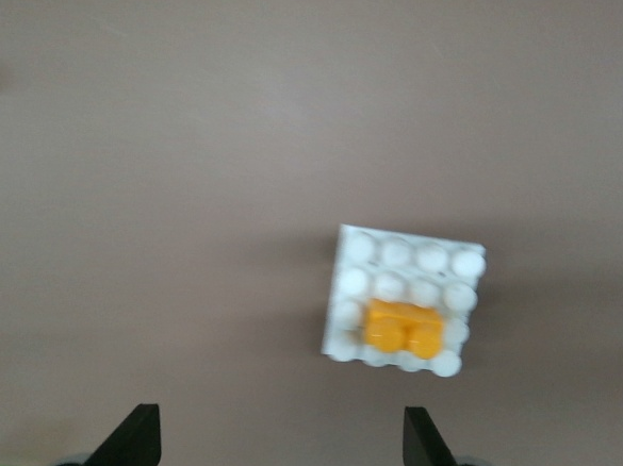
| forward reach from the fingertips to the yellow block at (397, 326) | 7 in |
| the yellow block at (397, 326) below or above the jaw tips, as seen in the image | above |
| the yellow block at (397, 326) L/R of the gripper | right |
